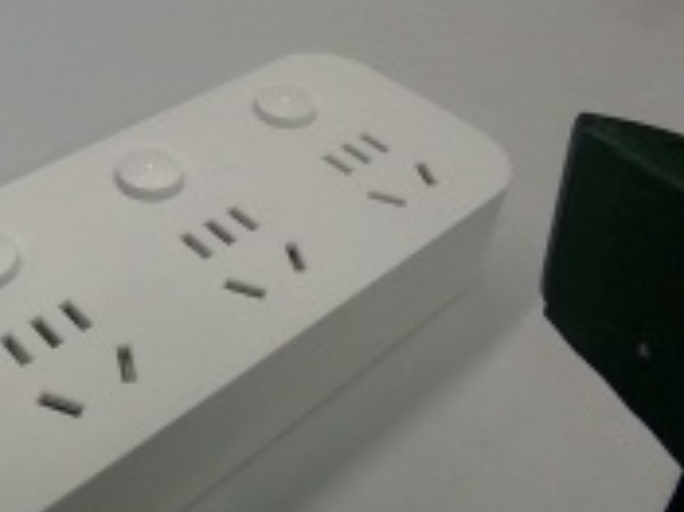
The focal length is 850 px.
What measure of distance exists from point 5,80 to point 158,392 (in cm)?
15.3

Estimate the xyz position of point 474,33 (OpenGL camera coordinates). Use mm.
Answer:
(45, 79, -311)

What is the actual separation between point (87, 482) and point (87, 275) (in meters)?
0.043

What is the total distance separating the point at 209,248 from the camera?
16.7cm

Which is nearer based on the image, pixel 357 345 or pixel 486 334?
pixel 357 345

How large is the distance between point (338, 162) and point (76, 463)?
9.3 cm

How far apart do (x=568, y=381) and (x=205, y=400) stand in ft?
0.301

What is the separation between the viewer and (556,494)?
180 millimetres

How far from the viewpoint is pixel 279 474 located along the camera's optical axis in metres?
0.170

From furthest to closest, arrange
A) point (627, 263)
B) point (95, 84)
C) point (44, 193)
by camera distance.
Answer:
point (95, 84) > point (44, 193) > point (627, 263)

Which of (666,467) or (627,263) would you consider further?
(666,467)

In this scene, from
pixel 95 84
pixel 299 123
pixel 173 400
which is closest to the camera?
pixel 173 400

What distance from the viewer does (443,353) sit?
201 millimetres

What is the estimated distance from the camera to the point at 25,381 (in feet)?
0.450

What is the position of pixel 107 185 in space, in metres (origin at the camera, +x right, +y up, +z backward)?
(-0.050, 0.015, -0.175)

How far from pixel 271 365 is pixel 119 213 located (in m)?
0.046

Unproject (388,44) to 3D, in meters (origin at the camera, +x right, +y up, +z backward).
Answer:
(0.015, 0.073, -0.298)

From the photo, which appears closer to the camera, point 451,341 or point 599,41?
point 451,341

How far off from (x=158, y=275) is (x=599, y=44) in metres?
0.214

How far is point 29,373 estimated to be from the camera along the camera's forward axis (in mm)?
138

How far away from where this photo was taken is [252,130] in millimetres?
198

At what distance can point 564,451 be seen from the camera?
188mm

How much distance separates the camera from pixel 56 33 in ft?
0.901
